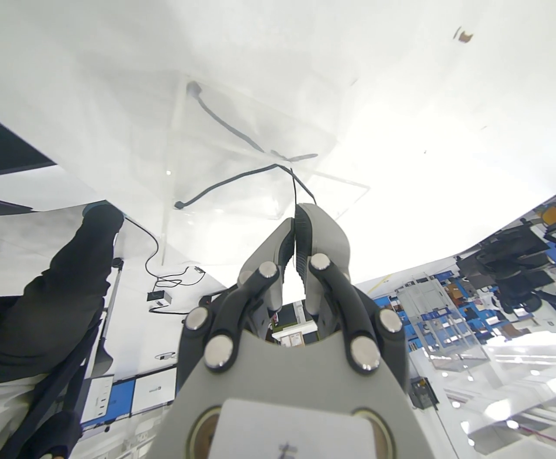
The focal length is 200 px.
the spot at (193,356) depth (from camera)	6.1 centimetres.
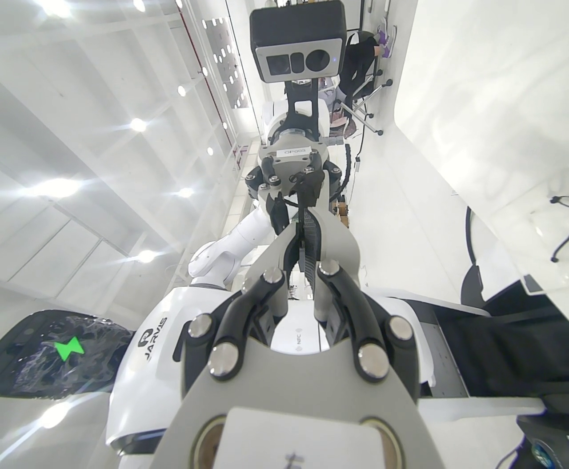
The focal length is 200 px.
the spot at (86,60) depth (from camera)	322.5 centimetres.
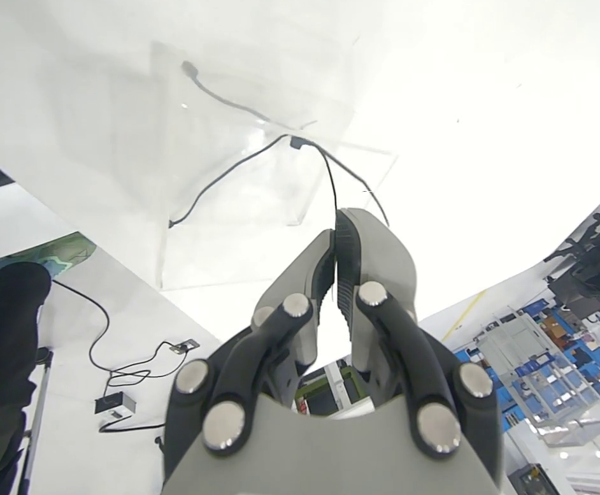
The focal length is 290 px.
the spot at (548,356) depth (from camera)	399.6 centimetres.
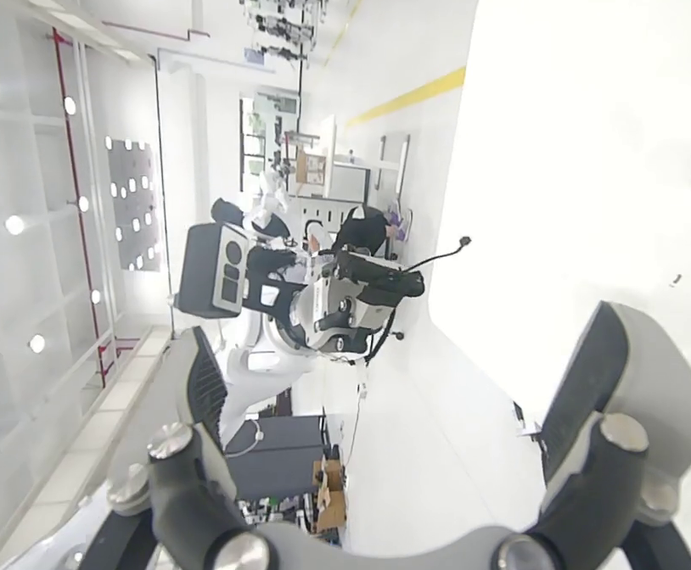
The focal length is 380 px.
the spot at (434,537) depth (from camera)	214.6 centimetres.
